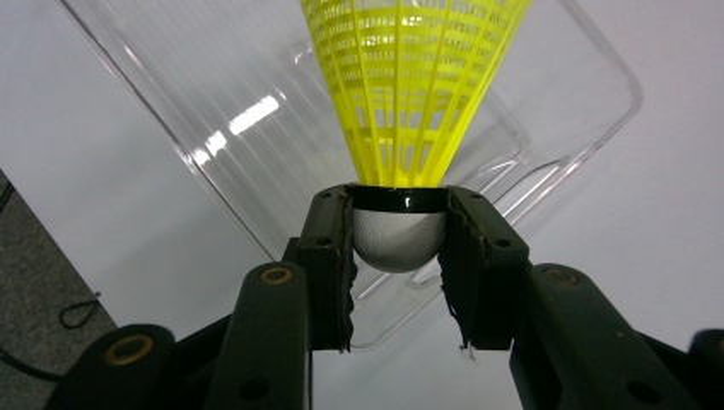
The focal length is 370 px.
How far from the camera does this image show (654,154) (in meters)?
0.237

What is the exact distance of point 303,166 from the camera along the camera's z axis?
0.206 metres

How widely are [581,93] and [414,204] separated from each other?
204mm

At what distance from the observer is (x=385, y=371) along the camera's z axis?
0.201m

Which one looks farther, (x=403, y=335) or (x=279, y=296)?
(x=403, y=335)

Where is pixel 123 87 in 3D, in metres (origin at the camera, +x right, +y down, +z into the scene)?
(-0.128, -0.063, 0.197)

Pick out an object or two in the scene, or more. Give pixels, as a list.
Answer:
- clear tray (256, 110)

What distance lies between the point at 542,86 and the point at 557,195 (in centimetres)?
6.9

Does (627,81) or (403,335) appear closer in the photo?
(403,335)

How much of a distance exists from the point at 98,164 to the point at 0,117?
0.171 ft

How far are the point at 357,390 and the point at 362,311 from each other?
0.137 ft

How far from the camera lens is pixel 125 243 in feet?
0.623

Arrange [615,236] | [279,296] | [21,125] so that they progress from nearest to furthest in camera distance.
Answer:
[279,296], [21,125], [615,236]

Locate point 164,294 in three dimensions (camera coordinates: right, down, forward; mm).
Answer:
(-102, 46, 190)

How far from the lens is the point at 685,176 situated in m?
0.239

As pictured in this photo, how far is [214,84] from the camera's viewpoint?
8.02 inches

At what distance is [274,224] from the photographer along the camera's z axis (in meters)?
0.200

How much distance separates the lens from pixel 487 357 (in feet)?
0.689
